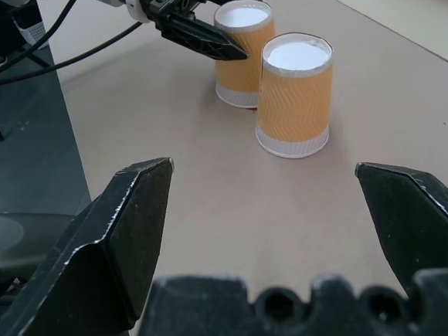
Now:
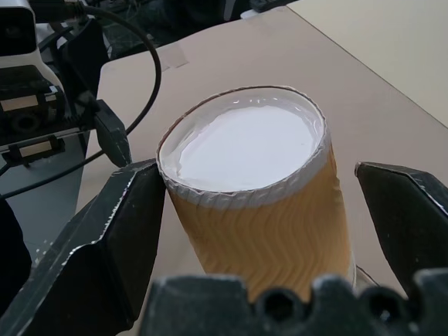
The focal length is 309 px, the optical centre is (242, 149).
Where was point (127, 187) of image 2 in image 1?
on the gripper
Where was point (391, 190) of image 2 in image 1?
on the gripper
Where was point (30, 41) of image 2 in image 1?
out of view
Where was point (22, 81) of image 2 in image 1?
out of view
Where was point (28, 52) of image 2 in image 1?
out of view
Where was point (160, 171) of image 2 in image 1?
on the gripper
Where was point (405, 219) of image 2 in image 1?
on the gripper
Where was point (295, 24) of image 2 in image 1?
out of view
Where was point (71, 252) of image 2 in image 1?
on the gripper
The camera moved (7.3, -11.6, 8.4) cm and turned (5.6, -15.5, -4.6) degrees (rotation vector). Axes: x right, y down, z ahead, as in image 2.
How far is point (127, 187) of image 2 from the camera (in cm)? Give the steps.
Match in image 1: it moves with the camera, so can't triangulate
Depth ≈ 7.1 cm
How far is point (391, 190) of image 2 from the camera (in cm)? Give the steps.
Match in image 1: it moves with the camera, so can't triangulate
Depth ≈ 8.3 cm
